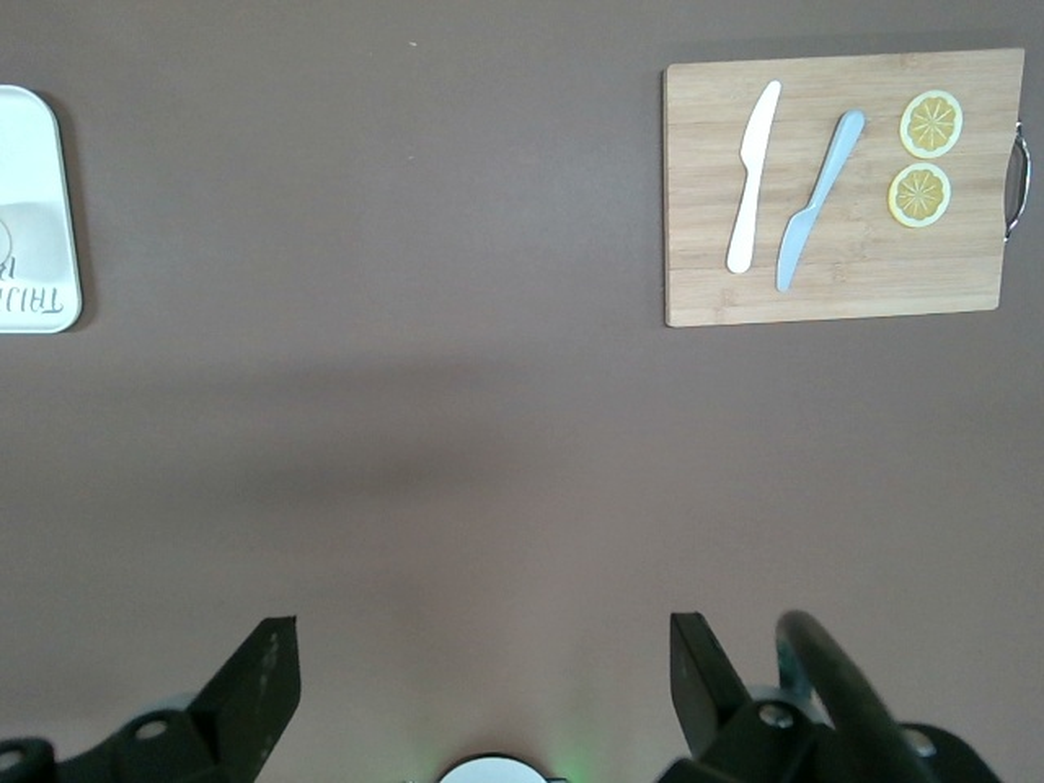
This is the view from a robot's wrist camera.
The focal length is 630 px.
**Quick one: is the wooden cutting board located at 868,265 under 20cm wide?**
No.

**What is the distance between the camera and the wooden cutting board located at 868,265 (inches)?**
24.1

